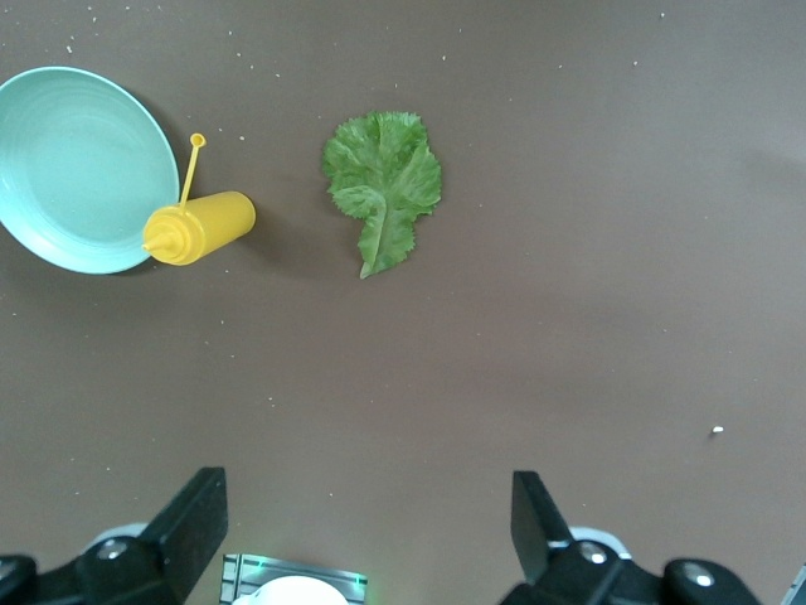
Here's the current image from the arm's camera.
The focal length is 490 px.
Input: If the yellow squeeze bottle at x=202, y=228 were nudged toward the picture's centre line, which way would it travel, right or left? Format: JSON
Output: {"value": "right"}
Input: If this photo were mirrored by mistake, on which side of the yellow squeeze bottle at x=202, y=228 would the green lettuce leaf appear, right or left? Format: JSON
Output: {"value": "left"}
